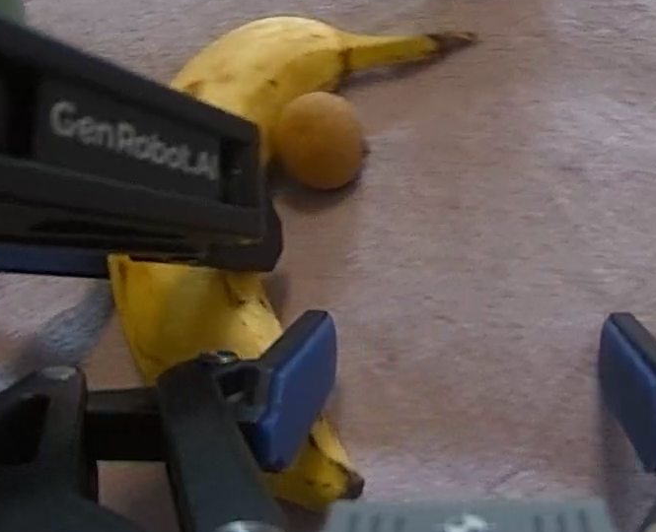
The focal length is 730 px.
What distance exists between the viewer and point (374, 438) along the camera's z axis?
167 mm

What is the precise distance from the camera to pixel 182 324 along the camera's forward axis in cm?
15.4

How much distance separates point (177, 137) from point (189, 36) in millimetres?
180

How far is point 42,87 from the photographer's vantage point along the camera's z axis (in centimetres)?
7.4

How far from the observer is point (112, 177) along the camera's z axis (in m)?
0.09

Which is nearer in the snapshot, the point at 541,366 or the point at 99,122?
the point at 99,122

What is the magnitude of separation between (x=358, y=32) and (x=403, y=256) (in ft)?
0.29

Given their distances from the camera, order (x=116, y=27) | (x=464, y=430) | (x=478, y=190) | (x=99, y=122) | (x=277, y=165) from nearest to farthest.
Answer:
(x=99, y=122), (x=464, y=430), (x=478, y=190), (x=277, y=165), (x=116, y=27)

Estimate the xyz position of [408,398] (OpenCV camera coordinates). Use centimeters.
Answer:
(1.8, 3.1, 16.9)

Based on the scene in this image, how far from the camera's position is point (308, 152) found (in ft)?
0.65

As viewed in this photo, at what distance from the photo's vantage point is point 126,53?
26.6cm

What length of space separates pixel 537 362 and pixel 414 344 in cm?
2.9

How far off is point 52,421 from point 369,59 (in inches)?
6.49

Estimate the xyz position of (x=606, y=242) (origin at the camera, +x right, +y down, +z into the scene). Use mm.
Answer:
(67, -5, 172)

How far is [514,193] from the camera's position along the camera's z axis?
18.7 centimetres

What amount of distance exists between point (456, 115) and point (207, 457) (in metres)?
0.15

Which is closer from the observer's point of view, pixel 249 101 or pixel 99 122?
pixel 99 122

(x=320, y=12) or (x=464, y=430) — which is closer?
(x=464, y=430)

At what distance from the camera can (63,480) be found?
0.07 m

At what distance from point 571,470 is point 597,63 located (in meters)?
0.12

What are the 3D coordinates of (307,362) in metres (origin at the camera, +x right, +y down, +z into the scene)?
(-0.004, 0.016, 0.120)

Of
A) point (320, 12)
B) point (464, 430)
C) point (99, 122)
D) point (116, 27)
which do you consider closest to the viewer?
point (99, 122)

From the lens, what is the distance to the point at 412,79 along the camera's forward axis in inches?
8.63
